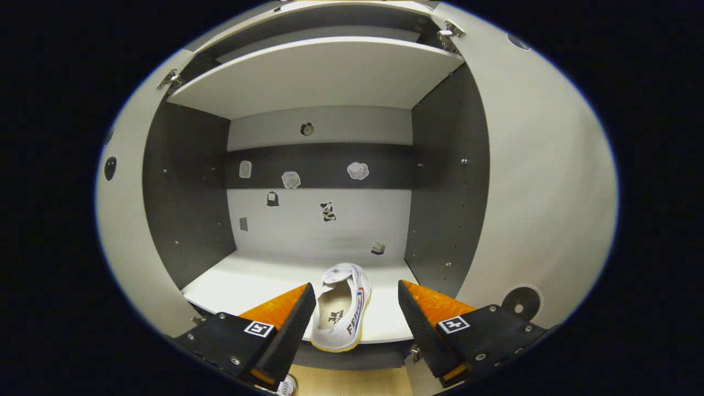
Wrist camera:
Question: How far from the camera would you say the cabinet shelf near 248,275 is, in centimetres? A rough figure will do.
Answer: Approximately 33 centimetres

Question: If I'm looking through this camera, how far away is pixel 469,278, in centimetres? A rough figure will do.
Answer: Approximately 14 centimetres

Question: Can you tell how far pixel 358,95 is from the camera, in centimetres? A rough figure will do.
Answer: Approximately 32 centimetres

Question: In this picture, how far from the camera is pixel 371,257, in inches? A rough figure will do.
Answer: Approximately 18 inches

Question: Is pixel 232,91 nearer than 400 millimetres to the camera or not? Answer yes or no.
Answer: Yes

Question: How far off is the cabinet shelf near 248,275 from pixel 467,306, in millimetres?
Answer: Approximately 433 millimetres

